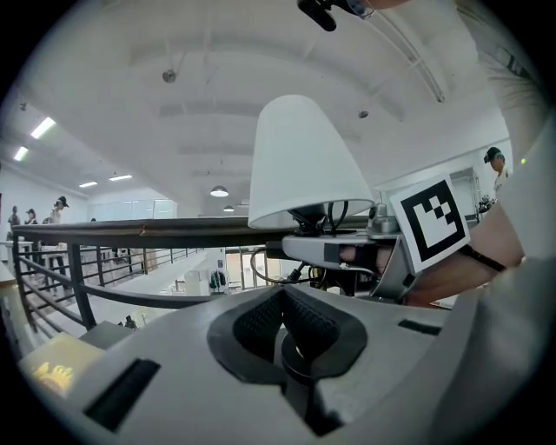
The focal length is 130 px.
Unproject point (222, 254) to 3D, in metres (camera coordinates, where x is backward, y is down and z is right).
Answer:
(-7.441, 1.963, -3.382)

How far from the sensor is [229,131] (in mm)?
3182

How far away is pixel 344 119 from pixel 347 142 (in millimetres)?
1091

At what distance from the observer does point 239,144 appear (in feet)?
12.404

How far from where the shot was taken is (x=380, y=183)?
3.609 metres

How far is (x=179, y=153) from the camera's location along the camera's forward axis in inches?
138.21

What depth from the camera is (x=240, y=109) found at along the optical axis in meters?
2.515

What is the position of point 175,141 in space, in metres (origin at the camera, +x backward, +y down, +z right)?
(-2.981, -2.445, -3.143)

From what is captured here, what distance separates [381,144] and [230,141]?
15.544 ft

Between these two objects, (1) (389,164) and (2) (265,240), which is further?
(1) (389,164)

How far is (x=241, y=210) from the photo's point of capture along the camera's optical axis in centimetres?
724.7

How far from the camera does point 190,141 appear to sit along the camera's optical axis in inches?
125.41

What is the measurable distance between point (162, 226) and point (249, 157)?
16.047 feet

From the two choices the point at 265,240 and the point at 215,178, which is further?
the point at 215,178

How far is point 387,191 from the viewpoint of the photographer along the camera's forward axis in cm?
463.1

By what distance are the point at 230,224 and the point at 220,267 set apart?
8.184 m
